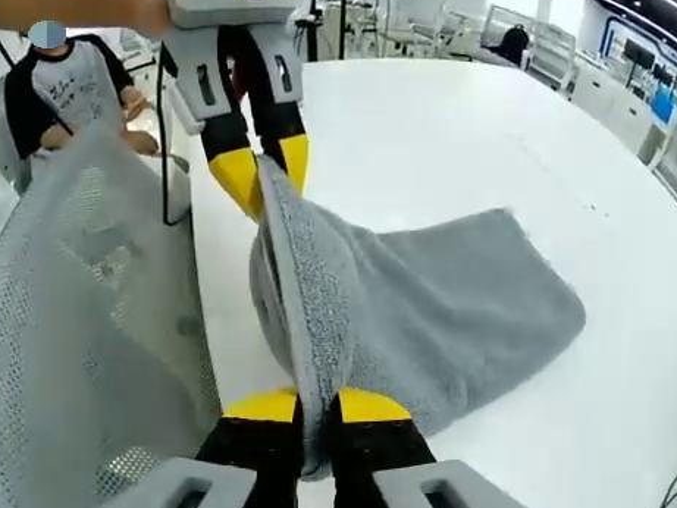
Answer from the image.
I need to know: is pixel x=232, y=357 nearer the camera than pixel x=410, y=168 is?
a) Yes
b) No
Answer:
a
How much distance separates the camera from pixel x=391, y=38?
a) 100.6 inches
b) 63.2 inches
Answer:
a
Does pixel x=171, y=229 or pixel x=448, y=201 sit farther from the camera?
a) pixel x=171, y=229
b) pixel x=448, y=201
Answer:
b
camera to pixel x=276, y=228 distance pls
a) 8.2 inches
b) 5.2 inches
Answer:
b
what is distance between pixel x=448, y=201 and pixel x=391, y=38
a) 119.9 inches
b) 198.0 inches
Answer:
a
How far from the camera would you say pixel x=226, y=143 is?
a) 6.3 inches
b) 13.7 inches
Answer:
a
